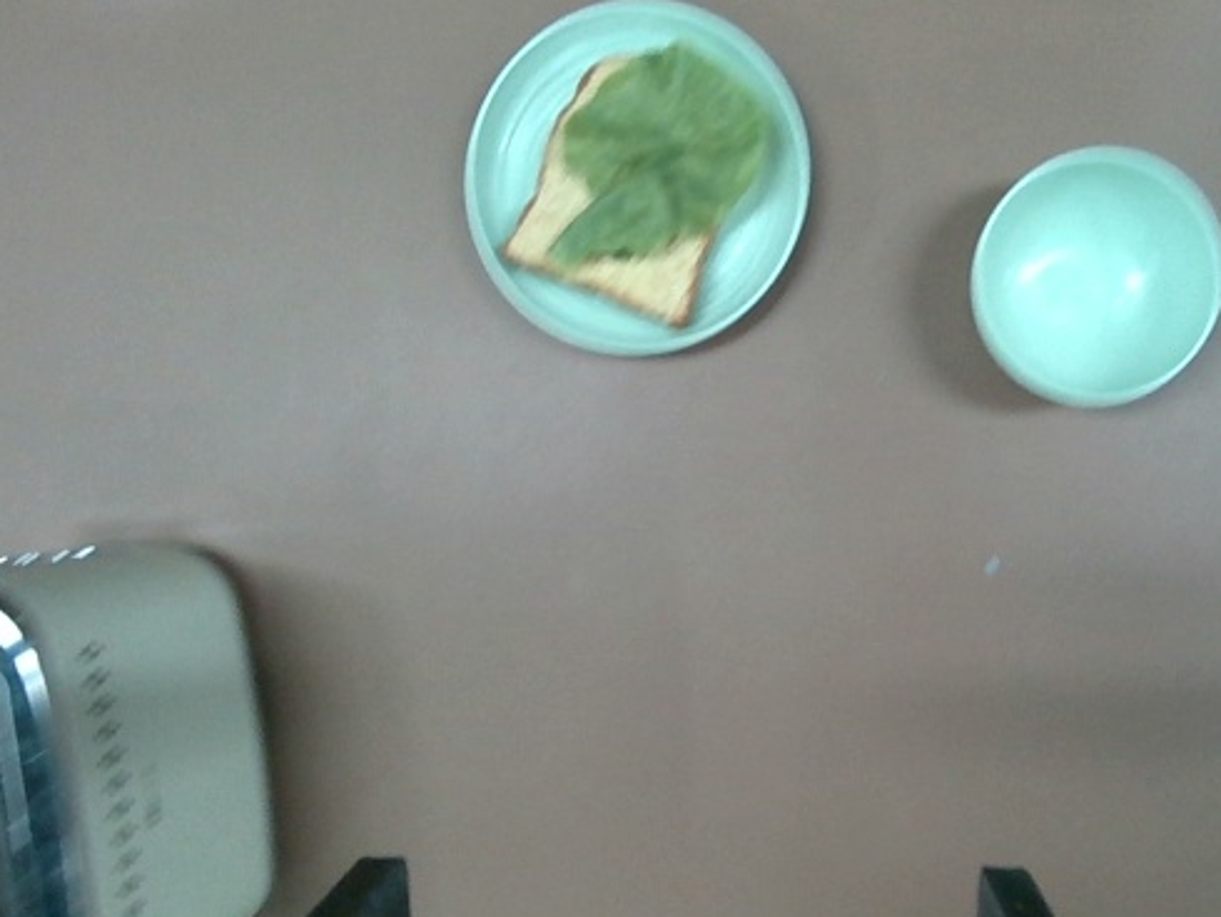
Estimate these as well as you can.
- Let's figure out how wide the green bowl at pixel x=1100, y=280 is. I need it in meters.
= 0.140
